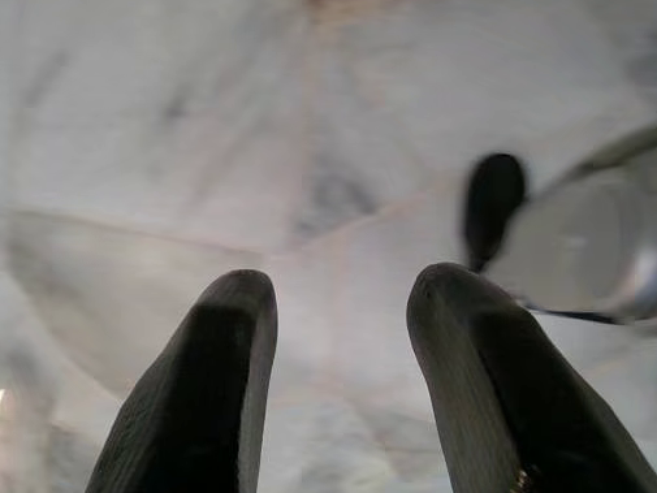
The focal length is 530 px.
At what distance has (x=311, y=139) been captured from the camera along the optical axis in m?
0.635

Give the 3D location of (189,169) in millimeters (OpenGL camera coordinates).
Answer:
(-176, 96, -660)

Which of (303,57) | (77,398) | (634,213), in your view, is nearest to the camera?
(634,213)

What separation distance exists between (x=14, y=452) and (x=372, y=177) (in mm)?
676

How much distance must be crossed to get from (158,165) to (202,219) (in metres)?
0.090

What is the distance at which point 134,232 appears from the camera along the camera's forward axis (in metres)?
0.691

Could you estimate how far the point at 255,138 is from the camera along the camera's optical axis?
2.106ft

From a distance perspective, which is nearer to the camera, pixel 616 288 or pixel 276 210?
pixel 616 288

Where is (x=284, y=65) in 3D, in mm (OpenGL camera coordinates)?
(-53, 213, -625)

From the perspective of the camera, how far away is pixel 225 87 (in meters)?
0.638

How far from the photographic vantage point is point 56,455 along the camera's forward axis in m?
0.769

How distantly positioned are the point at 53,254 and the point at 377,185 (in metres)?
0.464

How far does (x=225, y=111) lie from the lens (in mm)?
642

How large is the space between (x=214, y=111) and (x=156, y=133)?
0.274 ft

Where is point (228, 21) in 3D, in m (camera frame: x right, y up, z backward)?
(-0.120, 0.268, -0.627)

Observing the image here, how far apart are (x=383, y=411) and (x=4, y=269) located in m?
0.573

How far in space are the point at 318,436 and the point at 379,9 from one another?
0.530 meters

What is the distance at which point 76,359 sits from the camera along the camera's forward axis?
0.733m

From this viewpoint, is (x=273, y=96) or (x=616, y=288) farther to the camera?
(x=273, y=96)

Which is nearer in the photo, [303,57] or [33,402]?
[303,57]

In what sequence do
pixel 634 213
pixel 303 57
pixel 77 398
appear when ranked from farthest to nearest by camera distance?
pixel 77 398
pixel 303 57
pixel 634 213

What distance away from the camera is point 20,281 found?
2.427 ft

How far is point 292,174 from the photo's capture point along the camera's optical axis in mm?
643
